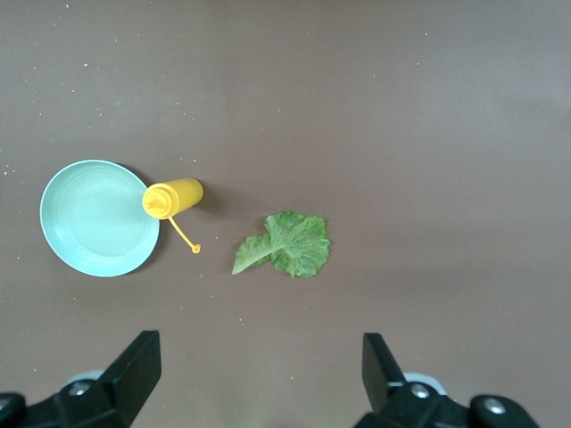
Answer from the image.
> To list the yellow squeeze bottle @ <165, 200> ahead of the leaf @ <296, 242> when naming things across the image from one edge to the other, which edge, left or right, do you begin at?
left
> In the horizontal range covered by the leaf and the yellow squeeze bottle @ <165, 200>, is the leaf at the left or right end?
right
